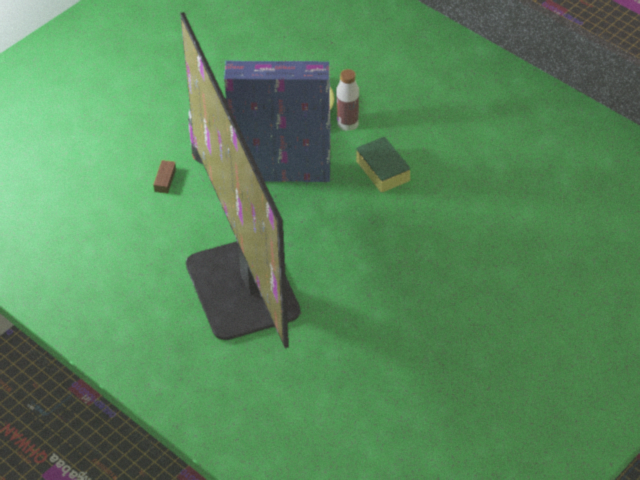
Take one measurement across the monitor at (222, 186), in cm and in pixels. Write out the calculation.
Physical size ~ 57.7 cm
Endpoints: (189, 23), (252, 332)
Size in the image = sqrt((252 - 189)**2 + (332 - 23)**2) = 315 px
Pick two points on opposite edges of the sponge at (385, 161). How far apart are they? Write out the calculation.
Physical size ~ 7.4 cm
Endpoints: (369, 175), (397, 152)
Size in the image = sqrt((397 - 369)**2 + (175 - 152)**2) = 36 px
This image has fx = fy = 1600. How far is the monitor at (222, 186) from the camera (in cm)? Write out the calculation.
Depth = focal length * physical size / size in the image = 1600 * 57.7 / 315 = 293.1 cm
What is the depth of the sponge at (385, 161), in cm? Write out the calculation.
Depth = focal length * physical size / size in the image = 1600 * 7.4 / 36 = 328.9 cm
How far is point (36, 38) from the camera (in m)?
3.494
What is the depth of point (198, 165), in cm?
323.4
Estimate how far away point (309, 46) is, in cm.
346.4
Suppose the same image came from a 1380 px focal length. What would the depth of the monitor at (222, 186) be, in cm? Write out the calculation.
Depth = focal length * physical size / size in the image = 1380 * 57.7 / 315 = 252.8 cm
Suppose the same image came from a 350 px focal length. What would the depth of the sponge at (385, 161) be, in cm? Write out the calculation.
Depth = focal length * physical size / size in the image = 350 * 7.4 / 36 = 71.9 cm
